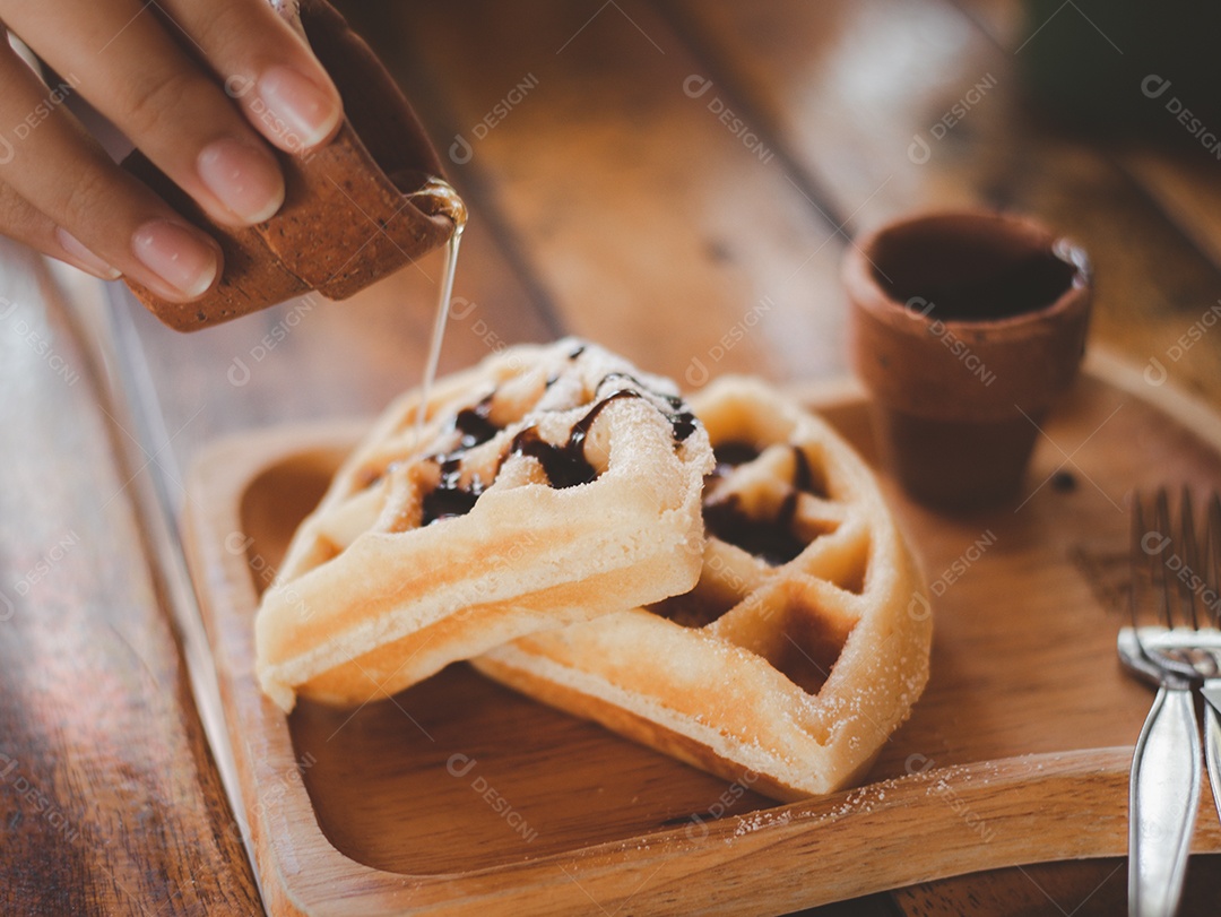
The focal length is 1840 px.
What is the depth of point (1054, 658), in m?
0.344
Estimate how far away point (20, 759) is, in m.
0.332
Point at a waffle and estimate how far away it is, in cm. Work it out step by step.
Position in the image: (760, 616)
Edge pixels: (657, 745), (869, 474)
Size in pixels = √((869 − 657)² + (745 − 474)²) = 344 px
Actual size ≈ 6.0 cm
Distance from the camera = focal length × actual size ÷ size in pixels = 1840 × 6.0 ÷ 344 = 32.1 cm
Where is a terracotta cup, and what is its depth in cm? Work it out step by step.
Position in the image: (963, 346)
Edge pixels: (949, 507), (976, 212)
Size in pixels = √((976 − 949)² + (507 − 212)²) = 296 px
Actual size ≈ 6.0 cm
Distance from the camera = focal length × actual size ÷ size in pixels = 1840 × 6.0 ÷ 296 = 37.3 cm
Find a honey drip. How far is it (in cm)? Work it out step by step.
Position in the image: (456, 210)
Edge pixels: (422, 442), (446, 181)
Size in pixels = √((446 − 422)² + (442 − 181)²) = 262 px
Actual size ≈ 4.4 cm
Distance from the camera = focal length × actual size ÷ size in pixels = 1840 × 4.4 ÷ 262 = 30.9 cm
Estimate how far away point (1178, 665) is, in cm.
32.9
